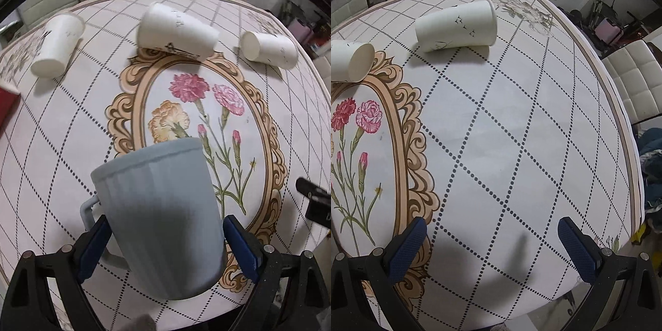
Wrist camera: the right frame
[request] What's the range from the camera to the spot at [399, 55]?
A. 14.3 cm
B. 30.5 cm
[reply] A
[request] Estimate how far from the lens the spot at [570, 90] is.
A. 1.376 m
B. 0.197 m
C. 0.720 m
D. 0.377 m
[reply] B
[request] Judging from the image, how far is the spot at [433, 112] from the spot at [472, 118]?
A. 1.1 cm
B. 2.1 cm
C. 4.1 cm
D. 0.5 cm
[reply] C
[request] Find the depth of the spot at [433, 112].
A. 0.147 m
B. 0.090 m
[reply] A
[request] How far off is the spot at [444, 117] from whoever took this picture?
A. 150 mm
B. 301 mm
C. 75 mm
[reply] A
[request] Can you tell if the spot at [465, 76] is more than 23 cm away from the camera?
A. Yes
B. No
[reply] B
